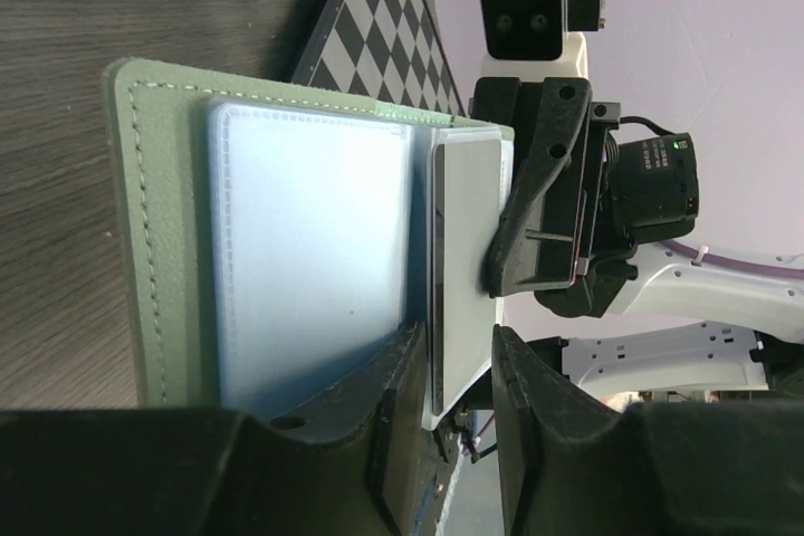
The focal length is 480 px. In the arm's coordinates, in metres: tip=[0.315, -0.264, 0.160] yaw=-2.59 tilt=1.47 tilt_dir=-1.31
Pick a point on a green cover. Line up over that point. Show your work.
Green cover: pixel (160, 94)
Where the gripper would land: (107, 359)
Gap right in the picture ≈ -0.092 m, ignoring height (the point only appears right of the landing spot because of the viewpoint)
Gap up in the picture ≈ 0.018 m
Picture right, in the arm's axes = (cos(yaw), sin(yaw)) = (cos(-2.59), sin(-2.59)) = (-0.852, -0.524)
Picture up, in the arm's axes = (-sin(yaw), cos(yaw)) = (0.524, -0.852)
Move = gap right × picture right + gap up × picture up = -0.092 × (-0.852, -0.524) + 0.018 × (0.524, -0.852) = (0.088, 0.033) m
Target = tip + move = (0.315, -0.264) + (0.088, 0.033) = (0.403, -0.231) m
Length of the move = √(0.088² + 0.033²) = 0.094 m
Lined up to begin with (within 0.02 m)? 0.094 ≥ 0.02, so no
